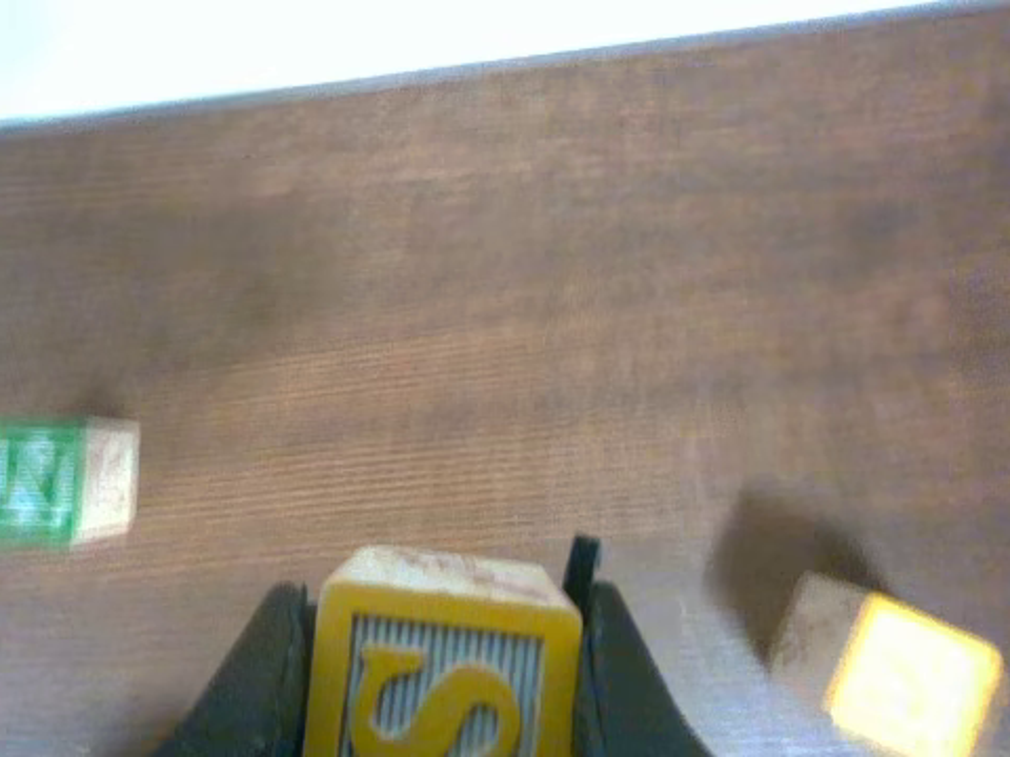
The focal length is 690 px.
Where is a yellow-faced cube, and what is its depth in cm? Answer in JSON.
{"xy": [449, 629], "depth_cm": 6.8}
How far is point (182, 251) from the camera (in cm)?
21.3
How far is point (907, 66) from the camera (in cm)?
20.2
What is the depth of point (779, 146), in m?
0.203
